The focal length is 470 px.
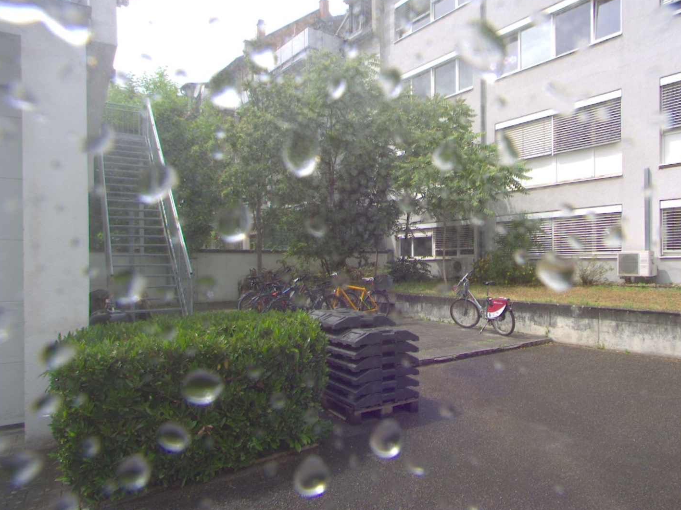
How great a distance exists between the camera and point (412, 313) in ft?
37.2

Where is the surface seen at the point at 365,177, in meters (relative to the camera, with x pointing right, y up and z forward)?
(0.72, 2.10, 13.31)

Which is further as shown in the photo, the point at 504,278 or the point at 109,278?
the point at 504,278

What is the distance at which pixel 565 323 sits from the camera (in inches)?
317

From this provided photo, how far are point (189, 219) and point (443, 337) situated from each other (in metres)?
9.82

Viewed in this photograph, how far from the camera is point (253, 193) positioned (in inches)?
465

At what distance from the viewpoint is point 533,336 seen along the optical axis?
28.0 feet

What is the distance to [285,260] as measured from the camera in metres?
17.3

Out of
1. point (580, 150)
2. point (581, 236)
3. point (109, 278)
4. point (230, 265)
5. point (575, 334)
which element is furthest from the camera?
point (230, 265)

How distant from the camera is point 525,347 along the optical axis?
784 centimetres

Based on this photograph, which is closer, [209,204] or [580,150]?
[580,150]

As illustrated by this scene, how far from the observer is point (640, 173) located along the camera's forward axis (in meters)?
11.9

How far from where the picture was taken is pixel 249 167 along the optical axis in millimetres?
11496

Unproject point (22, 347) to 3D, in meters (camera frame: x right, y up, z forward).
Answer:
(-3.27, -0.93, 5.26)

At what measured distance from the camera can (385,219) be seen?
13531 millimetres

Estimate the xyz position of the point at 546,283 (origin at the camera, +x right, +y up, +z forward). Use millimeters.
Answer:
(6052, -787, 13310)

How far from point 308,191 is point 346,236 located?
289 centimetres

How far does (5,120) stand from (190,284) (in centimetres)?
366

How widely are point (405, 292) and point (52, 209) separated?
339 inches

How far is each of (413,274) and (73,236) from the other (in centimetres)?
1168

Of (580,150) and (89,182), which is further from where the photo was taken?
(580,150)

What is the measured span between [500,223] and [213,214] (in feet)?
31.9

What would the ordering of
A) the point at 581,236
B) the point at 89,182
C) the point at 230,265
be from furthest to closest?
the point at 230,265, the point at 581,236, the point at 89,182
